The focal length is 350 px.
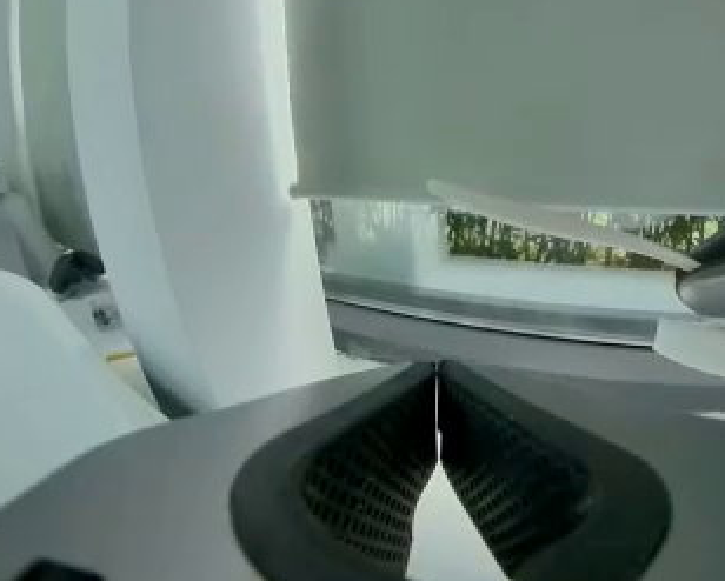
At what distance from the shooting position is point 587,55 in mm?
195

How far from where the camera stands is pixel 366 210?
767mm

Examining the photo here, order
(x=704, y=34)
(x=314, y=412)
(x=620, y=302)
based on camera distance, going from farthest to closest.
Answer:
(x=620, y=302)
(x=704, y=34)
(x=314, y=412)

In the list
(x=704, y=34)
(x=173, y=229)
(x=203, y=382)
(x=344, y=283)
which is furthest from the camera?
(x=344, y=283)

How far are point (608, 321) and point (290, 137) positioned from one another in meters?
0.53

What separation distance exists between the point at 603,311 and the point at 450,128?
0.42 meters

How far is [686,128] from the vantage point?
17.8cm

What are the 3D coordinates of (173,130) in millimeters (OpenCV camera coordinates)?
(-182, -137, 299)

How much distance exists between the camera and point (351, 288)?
29.20 inches

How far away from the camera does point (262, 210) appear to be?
1.330ft

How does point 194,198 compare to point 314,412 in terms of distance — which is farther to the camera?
point 194,198

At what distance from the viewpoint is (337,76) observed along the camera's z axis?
0.33 meters

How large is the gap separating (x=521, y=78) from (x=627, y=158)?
11.0 cm

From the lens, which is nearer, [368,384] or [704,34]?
[368,384]

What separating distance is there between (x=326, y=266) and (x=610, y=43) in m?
0.74

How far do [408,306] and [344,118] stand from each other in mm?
382

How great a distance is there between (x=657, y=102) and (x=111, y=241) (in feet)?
1.86

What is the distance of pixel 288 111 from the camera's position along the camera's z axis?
37.9 cm

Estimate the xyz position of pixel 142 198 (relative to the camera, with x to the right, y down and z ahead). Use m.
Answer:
(-0.207, -0.074, 0.310)

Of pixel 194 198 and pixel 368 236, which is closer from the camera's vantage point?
pixel 194 198

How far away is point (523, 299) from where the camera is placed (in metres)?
0.60

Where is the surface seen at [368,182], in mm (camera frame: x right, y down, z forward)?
(4, -110, 355)

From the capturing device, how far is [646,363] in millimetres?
392
